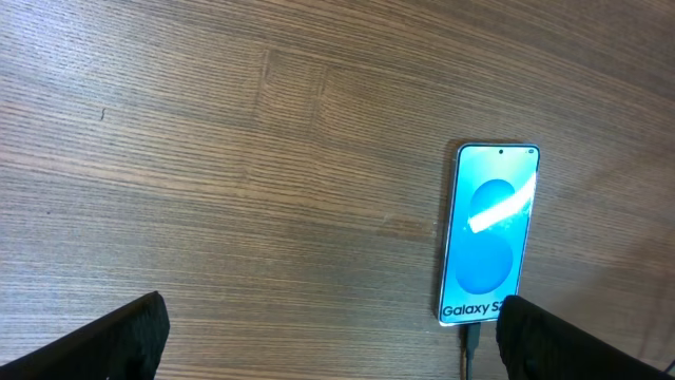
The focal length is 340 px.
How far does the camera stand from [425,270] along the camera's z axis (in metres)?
0.267

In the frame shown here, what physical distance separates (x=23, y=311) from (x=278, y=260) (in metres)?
0.157

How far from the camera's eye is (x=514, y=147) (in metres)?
0.250

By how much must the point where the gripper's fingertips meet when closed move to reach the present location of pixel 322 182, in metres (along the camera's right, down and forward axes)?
(-0.010, -0.040, 0.137)

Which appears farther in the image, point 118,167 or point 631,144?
point 631,144

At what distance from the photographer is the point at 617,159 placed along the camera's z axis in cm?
28.6

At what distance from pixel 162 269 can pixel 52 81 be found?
0.408 ft

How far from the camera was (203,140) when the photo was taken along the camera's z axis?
0.688 feet

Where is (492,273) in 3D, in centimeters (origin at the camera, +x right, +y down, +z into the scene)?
(12.3, 6.6, 27.2)

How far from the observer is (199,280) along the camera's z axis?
0.229m

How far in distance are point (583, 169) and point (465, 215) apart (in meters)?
0.116

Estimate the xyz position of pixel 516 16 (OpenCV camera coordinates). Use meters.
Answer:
(0.125, -0.122, 0.237)

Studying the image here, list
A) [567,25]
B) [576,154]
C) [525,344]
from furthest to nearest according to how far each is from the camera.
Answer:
[576,154], [567,25], [525,344]

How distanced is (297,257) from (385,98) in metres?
0.124

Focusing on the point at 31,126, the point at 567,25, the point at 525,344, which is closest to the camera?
the point at 525,344

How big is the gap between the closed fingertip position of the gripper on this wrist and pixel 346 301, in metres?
0.169

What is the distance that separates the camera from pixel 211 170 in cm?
21.5

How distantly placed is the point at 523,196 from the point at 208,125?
0.233 meters

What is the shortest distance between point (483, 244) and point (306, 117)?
0.166 metres

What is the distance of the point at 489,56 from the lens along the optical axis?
23.9cm

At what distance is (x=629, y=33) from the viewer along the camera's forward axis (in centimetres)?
26.1

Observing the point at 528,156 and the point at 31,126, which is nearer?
the point at 31,126

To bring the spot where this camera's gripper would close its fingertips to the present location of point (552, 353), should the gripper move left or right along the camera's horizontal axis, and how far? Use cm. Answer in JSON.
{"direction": "right", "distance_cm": 4.7}

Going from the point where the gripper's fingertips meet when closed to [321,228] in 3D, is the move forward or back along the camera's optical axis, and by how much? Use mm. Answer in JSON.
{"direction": "forward", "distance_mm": 144}

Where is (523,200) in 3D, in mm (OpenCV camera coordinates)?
(143, 7, 263)

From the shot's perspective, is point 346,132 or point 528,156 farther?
point 528,156

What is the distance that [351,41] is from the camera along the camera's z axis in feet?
0.711
